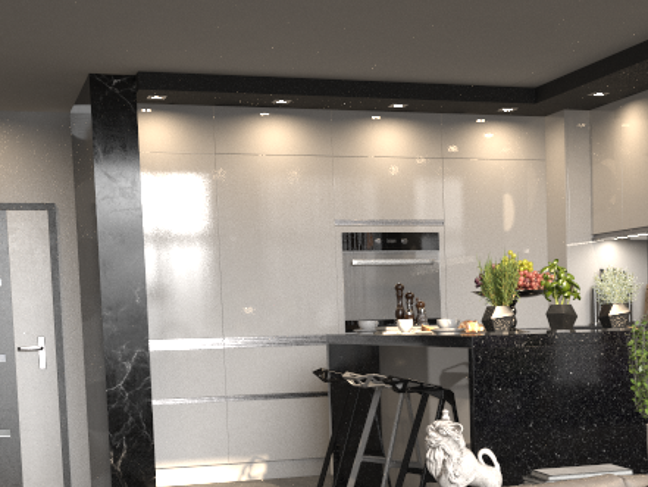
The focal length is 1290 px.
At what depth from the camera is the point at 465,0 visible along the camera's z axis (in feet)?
19.7

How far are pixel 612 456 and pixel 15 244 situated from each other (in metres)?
4.87

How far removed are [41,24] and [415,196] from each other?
2854 millimetres

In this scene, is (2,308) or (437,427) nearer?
(437,427)

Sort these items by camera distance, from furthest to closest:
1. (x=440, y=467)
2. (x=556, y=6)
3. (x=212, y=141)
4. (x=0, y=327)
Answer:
1. (x=0, y=327)
2. (x=212, y=141)
3. (x=556, y=6)
4. (x=440, y=467)

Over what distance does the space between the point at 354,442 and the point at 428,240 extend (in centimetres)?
173

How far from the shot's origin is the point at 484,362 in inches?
203

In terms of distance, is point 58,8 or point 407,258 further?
point 407,258

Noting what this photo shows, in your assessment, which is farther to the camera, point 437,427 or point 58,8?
point 58,8

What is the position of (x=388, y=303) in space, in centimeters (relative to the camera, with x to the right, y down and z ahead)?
(42, 39, 836)

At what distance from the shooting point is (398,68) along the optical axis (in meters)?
7.58

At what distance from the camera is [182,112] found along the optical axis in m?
8.11

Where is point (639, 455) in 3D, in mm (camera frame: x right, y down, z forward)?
(1337, 886, 5306)

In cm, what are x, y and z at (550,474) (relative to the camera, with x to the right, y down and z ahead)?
(61, 62, 341)

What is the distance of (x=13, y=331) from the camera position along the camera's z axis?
878cm

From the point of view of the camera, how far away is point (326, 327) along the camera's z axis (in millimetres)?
8249

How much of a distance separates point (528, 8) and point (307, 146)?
243cm

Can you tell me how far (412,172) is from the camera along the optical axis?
27.8 feet

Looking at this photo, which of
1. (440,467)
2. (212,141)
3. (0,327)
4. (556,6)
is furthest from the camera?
(0,327)

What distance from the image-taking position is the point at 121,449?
7.54m

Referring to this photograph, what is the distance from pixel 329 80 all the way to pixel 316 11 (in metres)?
1.69

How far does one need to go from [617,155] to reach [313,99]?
192cm

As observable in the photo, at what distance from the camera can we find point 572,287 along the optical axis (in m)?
5.42
